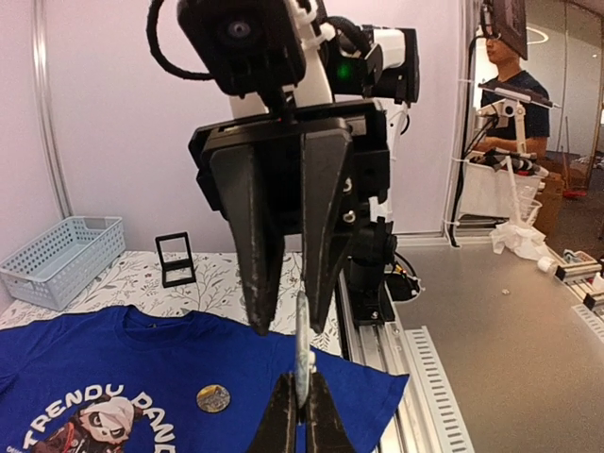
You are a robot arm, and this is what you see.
Distance between pixel (427,437) and pixel (427,52) please
Use centimetres. Round it.
=> 70
Distance between pixel (168,253) and pixel (85,424) please
Use centimetres. Round it.
=> 46
Distance between pixel (517,401) and pixel (41,262) please
Use centimetres. Round it.
=> 100
How far does the camera sit from pixel (427,437) in centimetres? Round it.
=> 30
Depth to pixel (97,161), please. Use centimetres. Round it.
=> 71
